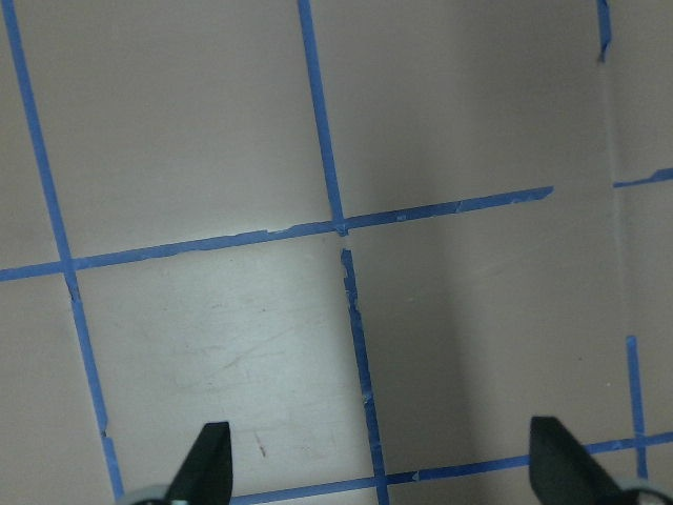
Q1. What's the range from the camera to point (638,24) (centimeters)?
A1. Approximately 40.4 centimeters.

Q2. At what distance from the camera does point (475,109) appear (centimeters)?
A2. Approximately 41.1 centimeters.

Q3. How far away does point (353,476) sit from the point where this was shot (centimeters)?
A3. Approximately 45.0 centimeters.

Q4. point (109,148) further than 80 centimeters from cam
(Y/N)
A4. N.

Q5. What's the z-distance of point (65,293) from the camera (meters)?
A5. Approximately 0.427 meters.

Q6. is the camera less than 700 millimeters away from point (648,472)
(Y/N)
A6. Y.

